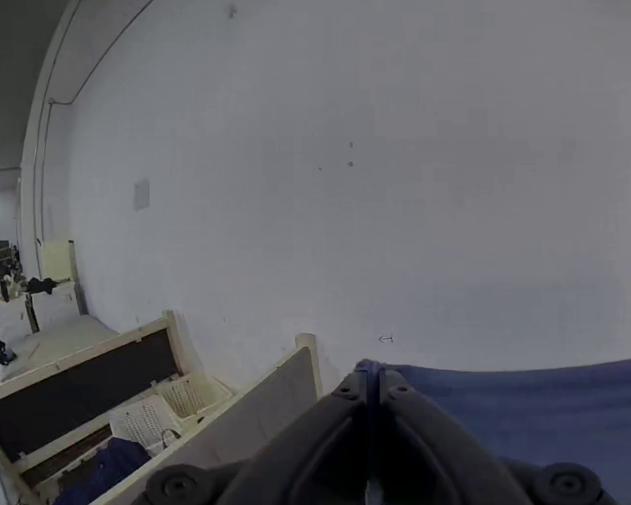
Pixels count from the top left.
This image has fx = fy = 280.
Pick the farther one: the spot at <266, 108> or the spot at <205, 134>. The spot at <205, 134>
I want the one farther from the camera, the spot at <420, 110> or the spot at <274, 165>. The spot at <274, 165>
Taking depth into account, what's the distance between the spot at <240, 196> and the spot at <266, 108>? 0.338 meters
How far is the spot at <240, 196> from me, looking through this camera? 1.029 meters
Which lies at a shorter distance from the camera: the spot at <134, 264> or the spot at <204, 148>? The spot at <204, 148>
